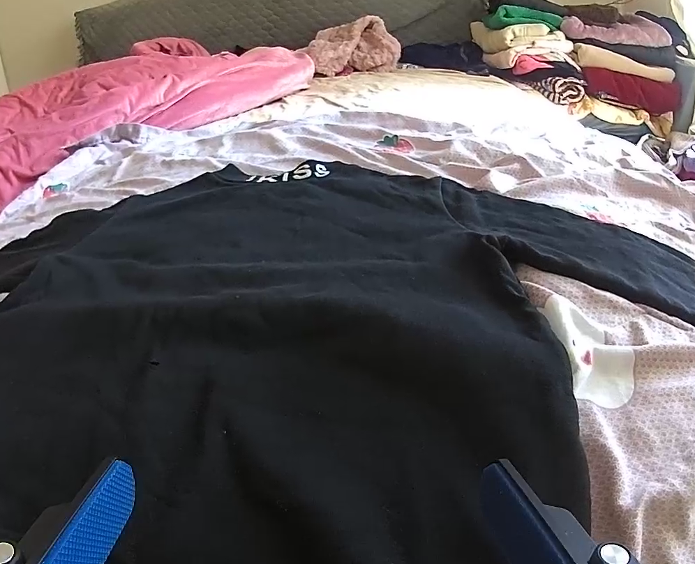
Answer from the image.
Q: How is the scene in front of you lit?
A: Bright daylight from the right
Q: Say how far the surface at (312, 88) is from the grey headboard located at (282, 5).
A: 91.2cm
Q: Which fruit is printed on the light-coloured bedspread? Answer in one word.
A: Strawberry
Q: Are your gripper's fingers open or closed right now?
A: Wide open
